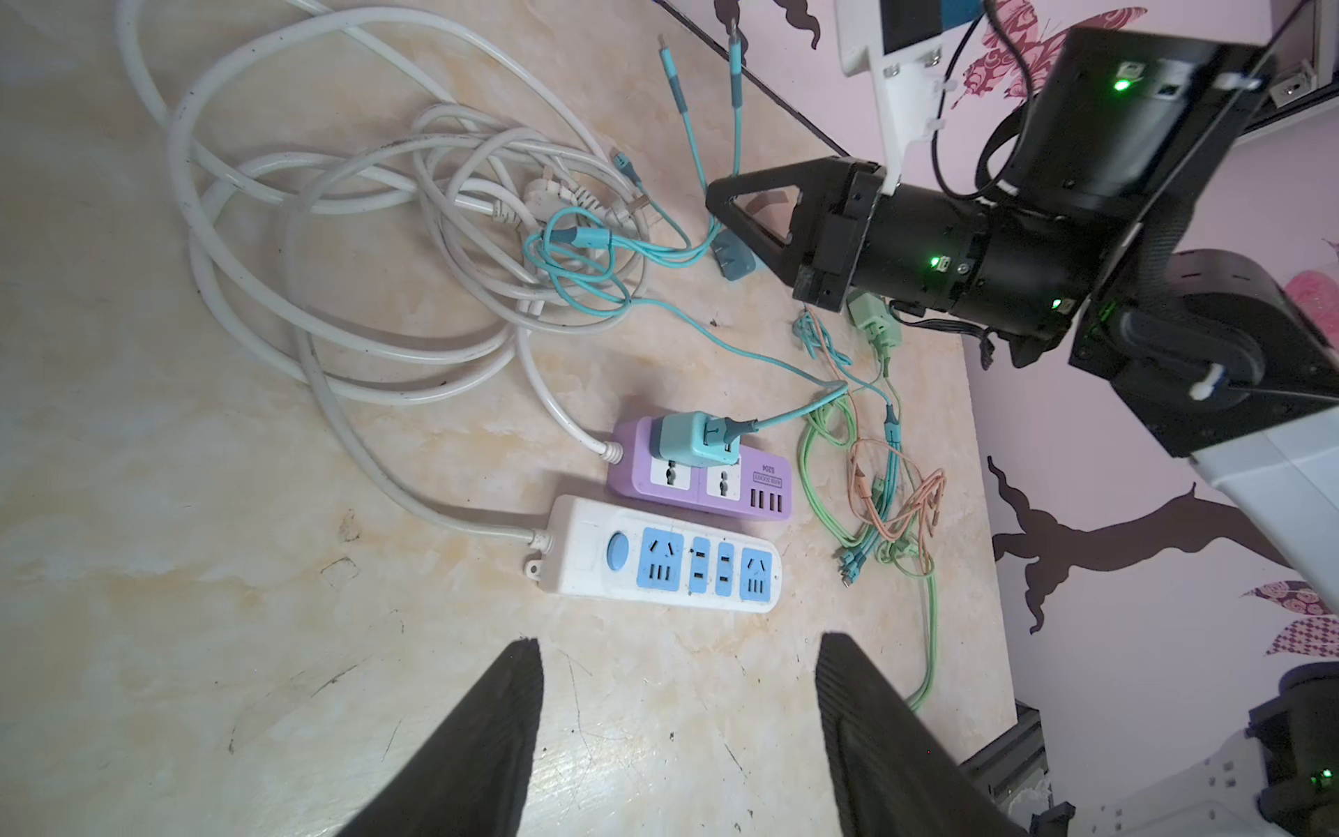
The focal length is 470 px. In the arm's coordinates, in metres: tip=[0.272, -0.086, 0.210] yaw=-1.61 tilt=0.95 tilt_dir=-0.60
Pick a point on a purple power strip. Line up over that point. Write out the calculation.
Purple power strip: pixel (746, 489)
Going straight down, the gripper lands at: (445, 595)
Gap right in the picture ~ 0.201 m
Gap up in the picture ~ 0.062 m
Picture right, in the arm's axes = (cos(yaw), sin(yaw)) = (cos(-1.61), sin(-1.61)) = (-0.039, -0.999)
Picture up, in the arm's axes = (-sin(yaw), cos(yaw)) = (0.999, -0.039)
Move = gap right * picture right + gap up * picture up = 0.201 * (-0.039, -0.999) + 0.062 * (0.999, -0.039) = (0.054, -0.203) m
Target = tip + move = (0.272, -0.086) + (0.054, -0.203) = (0.326, -0.289) m
Distance to move = sqrt(0.054**2 + (-0.203)**2) = 0.210 m
Lined up before the move (within 0.02 m)? 0.210 >= 0.02, so no
